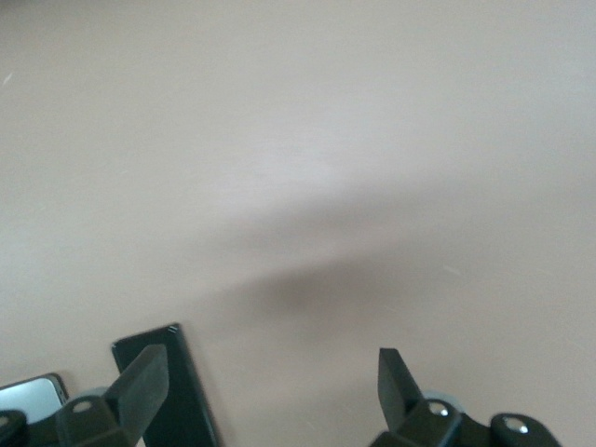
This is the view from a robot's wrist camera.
Q: what depth is the brown worktop at (x=307, y=140) at
A: 51.8 centimeters B: 22.3 centimeters C: 78.9 centimeters D: 34.0 centimeters
A: D
Q: Give the depth of the point at (x=347, y=319) relative to the camera.
A: 35.5 centimeters B: 16.3 centimeters C: 7.5 centimeters
A: A
Q: What's the 3D distance the brown worktop at (x=307, y=140) to the point at (x=347, y=319)?
A: 17.9 centimeters B: 8.3 centimeters
A: A
Q: Please compute the straight-line distance between the point at (x=14, y=112) and the point at (x=547, y=375).
A: 86.7 centimeters B: 39.2 centimeters C: 58.3 centimeters D: 26.3 centimeters
A: C
